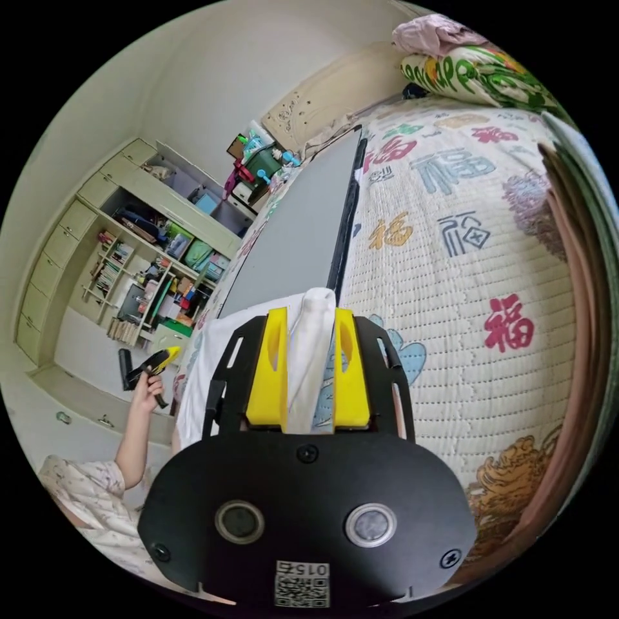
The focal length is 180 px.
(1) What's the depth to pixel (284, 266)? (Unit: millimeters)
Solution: 362 millimeters.
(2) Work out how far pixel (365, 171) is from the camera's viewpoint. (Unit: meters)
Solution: 0.350 meters.
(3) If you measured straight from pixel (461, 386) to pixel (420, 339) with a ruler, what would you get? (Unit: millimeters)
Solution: 57 millimeters.
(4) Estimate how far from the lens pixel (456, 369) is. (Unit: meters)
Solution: 0.115 meters.
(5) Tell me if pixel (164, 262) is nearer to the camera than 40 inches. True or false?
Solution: False.
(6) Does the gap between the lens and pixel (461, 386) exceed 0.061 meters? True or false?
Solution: True.
